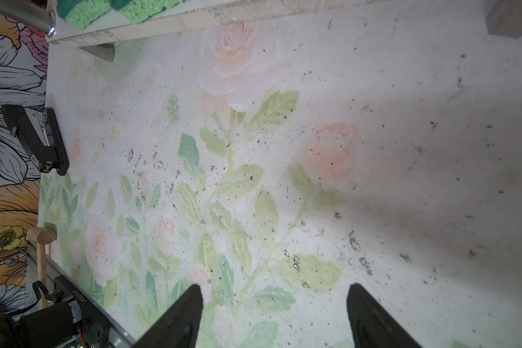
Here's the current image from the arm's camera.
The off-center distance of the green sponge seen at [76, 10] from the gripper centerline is 18.6 cm left.
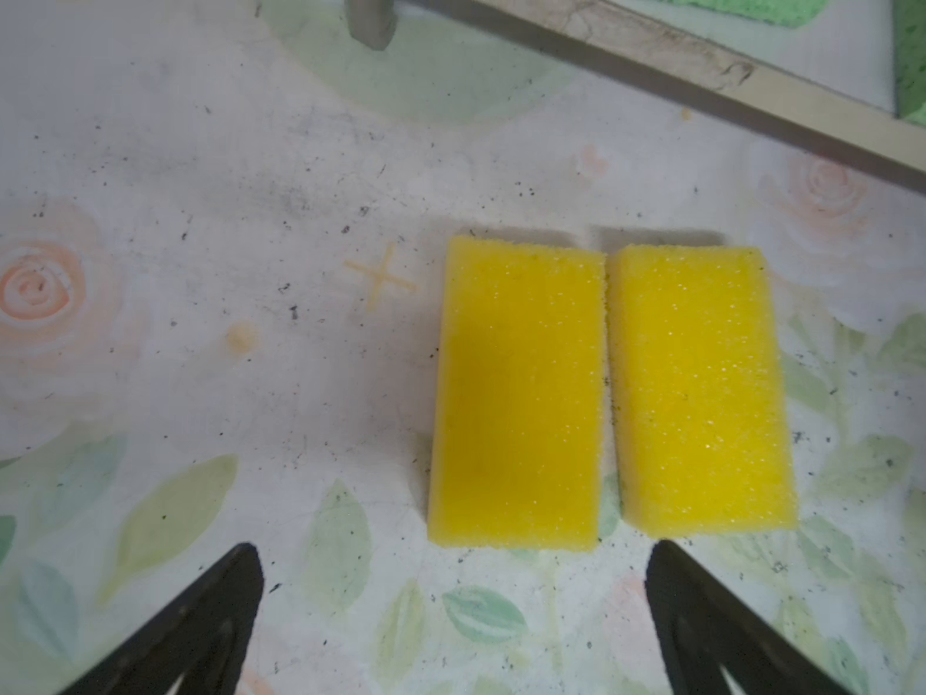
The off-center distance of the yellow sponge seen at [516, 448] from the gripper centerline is 2.5 cm right.
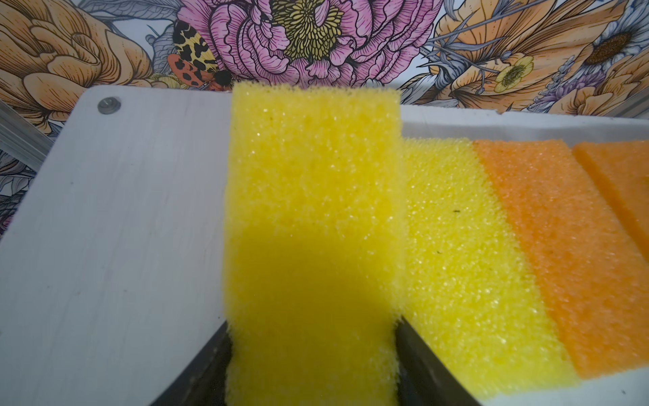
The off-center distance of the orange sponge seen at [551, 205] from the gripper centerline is 13.3 cm right.
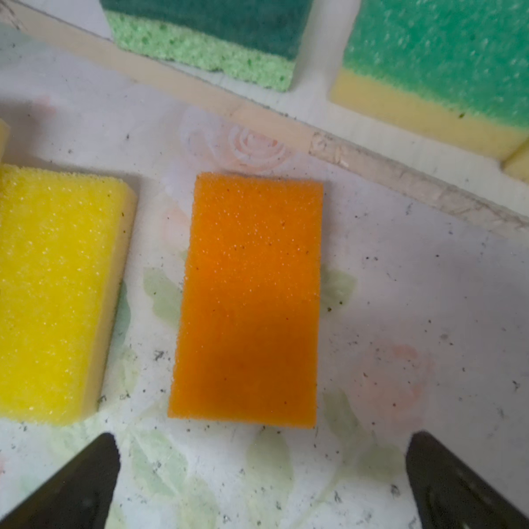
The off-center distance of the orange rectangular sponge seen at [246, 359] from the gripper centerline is 0.6 cm left.
